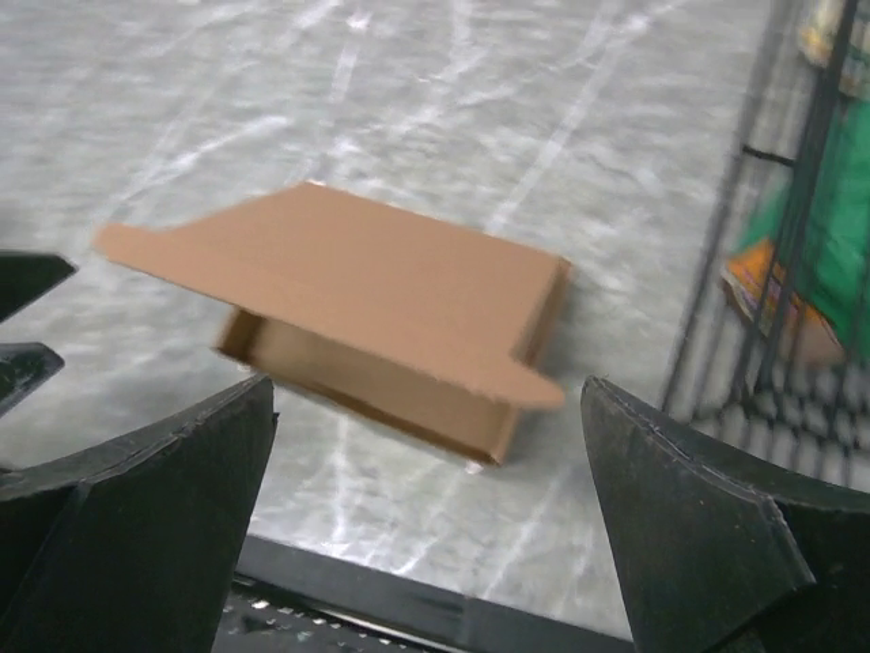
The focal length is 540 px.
<question>fingers to the green bag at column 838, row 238 how far
Round it. Spell it out.</question>
<answer>Seven inches.</answer>
<question>Is the box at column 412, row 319 rightward of where the gripper currently is?</question>
<answer>No.</answer>
<question>Forward gap along the approach axis between gripper tips and the box? Round it. Spell it out.</question>
<answer>Three inches.</answer>
